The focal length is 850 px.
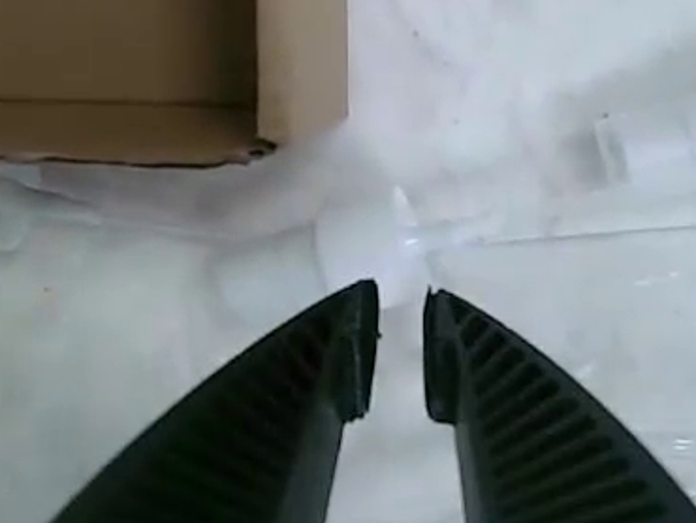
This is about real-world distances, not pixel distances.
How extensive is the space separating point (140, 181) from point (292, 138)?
0.072 m

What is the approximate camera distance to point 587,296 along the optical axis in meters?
0.184

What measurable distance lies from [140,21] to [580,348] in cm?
11.9

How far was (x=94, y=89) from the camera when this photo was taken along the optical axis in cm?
18.8

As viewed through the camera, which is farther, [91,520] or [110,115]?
[110,115]

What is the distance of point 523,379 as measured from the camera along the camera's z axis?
119 mm

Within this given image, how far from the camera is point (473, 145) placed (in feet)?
0.598

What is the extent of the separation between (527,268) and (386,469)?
58 mm

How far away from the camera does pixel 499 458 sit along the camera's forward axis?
10.3 cm

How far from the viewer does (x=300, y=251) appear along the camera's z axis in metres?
0.173

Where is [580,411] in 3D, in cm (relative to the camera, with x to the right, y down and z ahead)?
(3.0, 2.0, 11.0)

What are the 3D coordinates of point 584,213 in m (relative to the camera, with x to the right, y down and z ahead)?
(0.051, -0.010, 0.181)

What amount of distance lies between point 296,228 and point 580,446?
0.089m

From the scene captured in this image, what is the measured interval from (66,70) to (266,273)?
62 millimetres

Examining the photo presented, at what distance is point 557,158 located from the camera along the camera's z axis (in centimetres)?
17.9

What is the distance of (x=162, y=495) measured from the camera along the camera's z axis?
94 mm

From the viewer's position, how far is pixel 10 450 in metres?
0.214

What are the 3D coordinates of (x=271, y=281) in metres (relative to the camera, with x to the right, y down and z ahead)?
(-0.015, 0.004, 0.177)

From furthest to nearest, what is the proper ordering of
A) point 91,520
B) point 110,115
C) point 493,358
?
point 110,115 > point 493,358 > point 91,520

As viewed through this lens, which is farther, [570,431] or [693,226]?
[693,226]

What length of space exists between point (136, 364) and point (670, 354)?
12.2 centimetres

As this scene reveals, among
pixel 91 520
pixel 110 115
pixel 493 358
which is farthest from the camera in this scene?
pixel 110 115

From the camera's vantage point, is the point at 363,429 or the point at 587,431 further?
the point at 363,429
